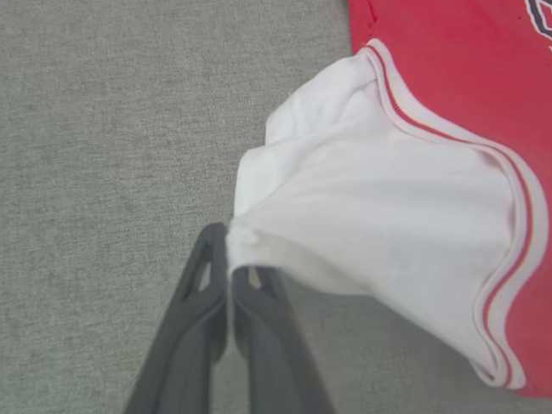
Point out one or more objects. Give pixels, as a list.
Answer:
- white sleeve (370,210)

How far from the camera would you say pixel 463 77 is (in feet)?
0.68

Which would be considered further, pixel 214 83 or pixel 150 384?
pixel 214 83

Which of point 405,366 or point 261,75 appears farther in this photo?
point 261,75

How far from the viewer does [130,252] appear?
0.17 metres

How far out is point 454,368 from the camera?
167 mm

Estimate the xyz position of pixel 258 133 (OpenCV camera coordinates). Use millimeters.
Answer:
(-8, -34, 190)

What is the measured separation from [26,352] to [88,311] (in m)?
0.03

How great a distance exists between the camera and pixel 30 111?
18.6 centimetres

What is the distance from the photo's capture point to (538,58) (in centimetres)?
21.8

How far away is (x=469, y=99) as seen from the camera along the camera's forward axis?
0.20 meters

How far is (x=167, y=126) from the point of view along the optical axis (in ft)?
0.61

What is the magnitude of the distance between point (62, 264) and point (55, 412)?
5.4 centimetres

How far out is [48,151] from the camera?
0.583 feet

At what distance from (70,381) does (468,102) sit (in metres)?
0.21

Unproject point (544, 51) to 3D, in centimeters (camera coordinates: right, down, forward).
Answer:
(14.0, -8.1, 22.0)

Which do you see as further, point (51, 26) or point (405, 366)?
point (51, 26)

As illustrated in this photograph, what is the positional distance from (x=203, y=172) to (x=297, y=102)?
0.169ft
